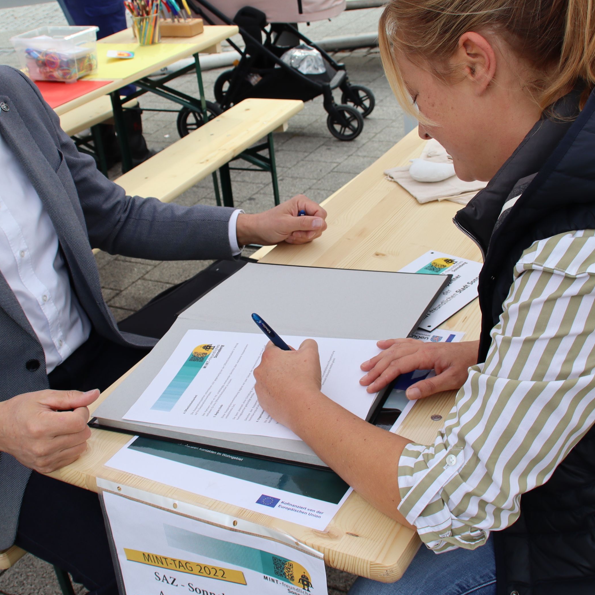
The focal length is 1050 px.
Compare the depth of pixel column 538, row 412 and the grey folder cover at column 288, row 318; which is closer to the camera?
pixel column 538, row 412
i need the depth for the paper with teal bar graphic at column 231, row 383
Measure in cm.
112.9
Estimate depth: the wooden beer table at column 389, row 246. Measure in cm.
144.8
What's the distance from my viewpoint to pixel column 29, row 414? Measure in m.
1.098
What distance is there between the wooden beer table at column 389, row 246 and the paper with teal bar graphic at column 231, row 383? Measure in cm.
40.7
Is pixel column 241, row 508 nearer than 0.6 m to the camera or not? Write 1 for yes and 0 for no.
0
